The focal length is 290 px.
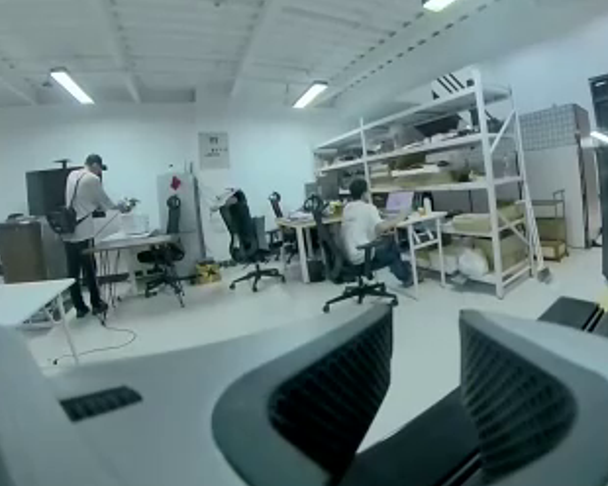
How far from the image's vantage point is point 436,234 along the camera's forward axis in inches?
108.53

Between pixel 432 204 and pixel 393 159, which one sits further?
pixel 393 159

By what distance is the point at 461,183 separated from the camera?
2.39 m

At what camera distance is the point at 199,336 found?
2829 mm

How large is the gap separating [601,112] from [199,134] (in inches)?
228.67

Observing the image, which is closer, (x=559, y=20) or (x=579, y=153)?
(x=559, y=20)

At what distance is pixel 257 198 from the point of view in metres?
5.01

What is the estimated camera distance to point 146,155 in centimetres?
458.1

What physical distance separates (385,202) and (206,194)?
286.1cm

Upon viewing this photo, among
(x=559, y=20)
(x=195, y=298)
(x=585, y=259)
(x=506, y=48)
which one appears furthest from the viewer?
(x=195, y=298)

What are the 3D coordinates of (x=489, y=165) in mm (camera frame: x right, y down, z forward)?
(1470, -583, 1997)

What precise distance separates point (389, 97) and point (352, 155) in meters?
1.08

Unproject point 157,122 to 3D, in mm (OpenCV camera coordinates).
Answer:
(-2390, -1722, 4530)

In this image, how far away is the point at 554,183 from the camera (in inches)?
101.61

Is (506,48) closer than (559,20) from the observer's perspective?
No

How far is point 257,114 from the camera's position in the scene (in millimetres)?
4797

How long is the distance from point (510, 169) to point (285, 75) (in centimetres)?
362.5

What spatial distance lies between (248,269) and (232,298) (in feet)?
3.38

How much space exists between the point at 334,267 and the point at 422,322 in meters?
0.93

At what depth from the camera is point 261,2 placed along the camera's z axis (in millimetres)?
2377

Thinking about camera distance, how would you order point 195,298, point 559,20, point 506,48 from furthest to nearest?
point 195,298, point 506,48, point 559,20

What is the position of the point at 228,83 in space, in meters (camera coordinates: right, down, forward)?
(-1.374, -2.481, 4.560)

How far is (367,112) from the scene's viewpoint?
4.43 m
